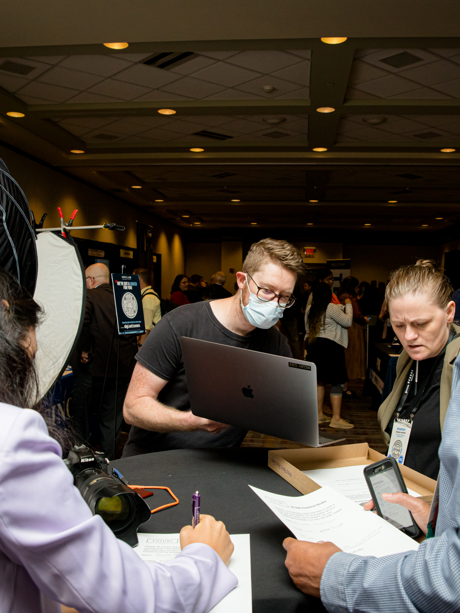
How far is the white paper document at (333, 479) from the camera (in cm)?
147.2
